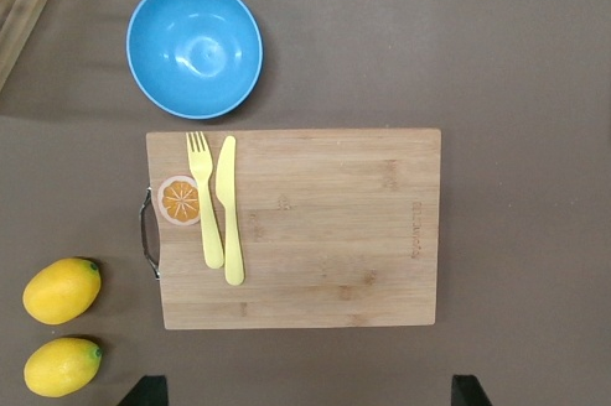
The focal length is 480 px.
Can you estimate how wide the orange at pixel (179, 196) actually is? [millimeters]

45mm, roughly.

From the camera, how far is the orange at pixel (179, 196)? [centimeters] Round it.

Depth: 54cm.

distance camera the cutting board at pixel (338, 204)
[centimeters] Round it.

55cm.

